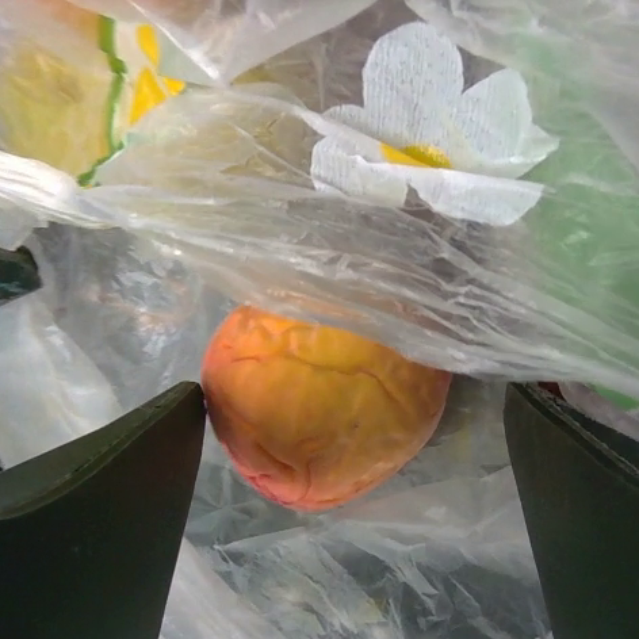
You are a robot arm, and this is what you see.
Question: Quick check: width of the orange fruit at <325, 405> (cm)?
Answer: about 5.6 centimeters

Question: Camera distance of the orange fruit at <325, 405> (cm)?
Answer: about 13.4 centimeters

